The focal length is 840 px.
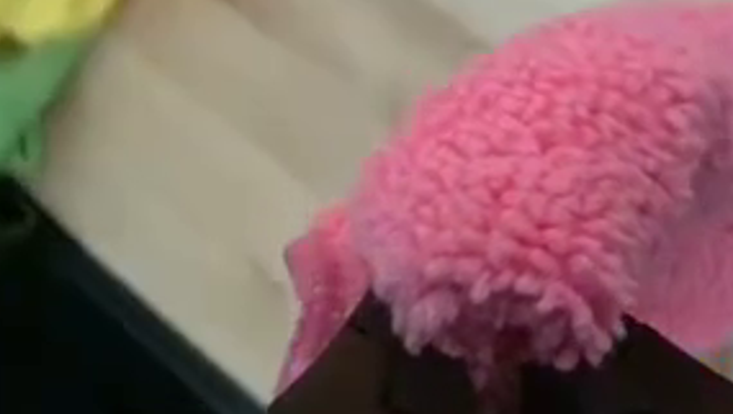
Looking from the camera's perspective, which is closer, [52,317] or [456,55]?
[456,55]

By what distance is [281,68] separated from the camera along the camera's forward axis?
14.12 inches

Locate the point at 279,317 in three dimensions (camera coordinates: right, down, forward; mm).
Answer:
(-39, 48, 386)

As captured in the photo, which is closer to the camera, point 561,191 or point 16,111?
point 561,191

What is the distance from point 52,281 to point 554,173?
15.40 inches

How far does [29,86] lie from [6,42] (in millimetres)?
23

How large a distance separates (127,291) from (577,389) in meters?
0.38

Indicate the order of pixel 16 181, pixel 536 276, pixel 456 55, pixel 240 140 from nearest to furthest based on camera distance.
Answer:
pixel 536 276 < pixel 456 55 < pixel 240 140 < pixel 16 181

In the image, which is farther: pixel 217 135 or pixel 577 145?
pixel 217 135

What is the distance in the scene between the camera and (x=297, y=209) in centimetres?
37.0

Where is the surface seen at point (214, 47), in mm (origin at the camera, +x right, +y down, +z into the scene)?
(-67, -71, 372)

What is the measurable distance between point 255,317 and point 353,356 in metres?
0.33

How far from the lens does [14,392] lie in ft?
1.43

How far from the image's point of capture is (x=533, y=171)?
0.09 m

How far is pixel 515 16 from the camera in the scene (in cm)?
31.0

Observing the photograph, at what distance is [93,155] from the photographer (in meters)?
0.41

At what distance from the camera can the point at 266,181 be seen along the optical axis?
374mm

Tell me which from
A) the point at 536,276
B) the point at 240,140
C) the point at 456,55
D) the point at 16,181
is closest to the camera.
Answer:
the point at 536,276

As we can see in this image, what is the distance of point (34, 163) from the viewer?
42.8 cm

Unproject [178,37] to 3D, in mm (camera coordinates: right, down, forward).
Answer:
(-85, -78, 379)

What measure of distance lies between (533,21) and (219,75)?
0.474 ft

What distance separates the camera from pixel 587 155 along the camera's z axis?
91mm

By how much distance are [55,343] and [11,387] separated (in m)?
0.03
